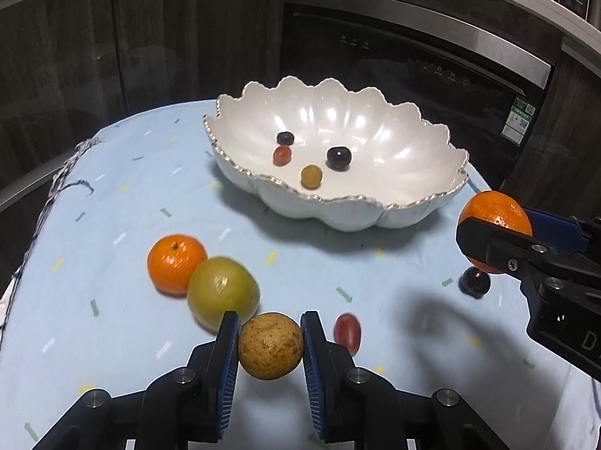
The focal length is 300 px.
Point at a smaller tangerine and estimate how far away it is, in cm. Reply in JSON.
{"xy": [176, 263], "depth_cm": 19.9}
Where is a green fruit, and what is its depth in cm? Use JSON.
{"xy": [222, 291], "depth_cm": 17.5}
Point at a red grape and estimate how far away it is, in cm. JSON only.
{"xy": [347, 331], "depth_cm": 18.8}
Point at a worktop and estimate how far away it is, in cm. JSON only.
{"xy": [118, 341], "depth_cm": 18.5}
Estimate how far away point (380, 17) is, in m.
0.42
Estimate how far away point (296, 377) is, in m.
0.18
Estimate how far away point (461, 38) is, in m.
0.34
